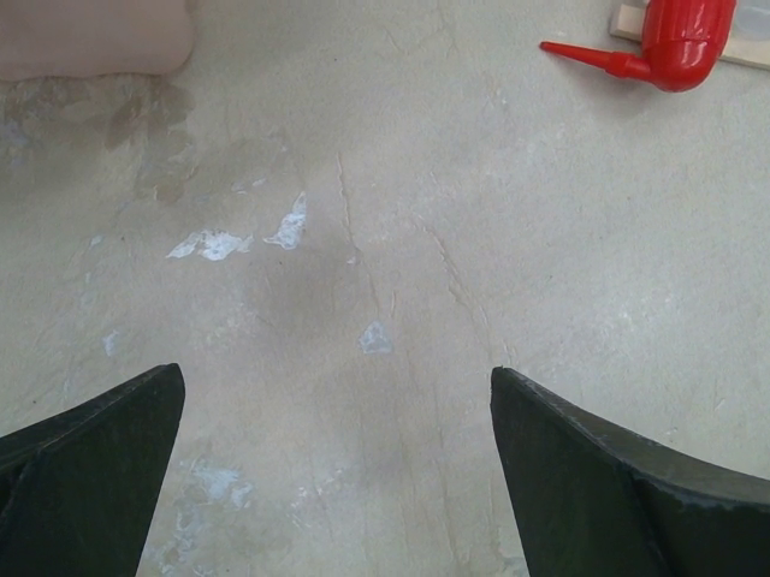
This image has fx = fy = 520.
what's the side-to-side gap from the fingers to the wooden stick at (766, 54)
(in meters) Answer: 0.208 to the right
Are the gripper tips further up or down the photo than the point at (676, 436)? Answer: up
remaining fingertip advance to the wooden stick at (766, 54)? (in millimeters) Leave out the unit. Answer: 176
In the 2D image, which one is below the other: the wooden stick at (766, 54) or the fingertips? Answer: the fingertips
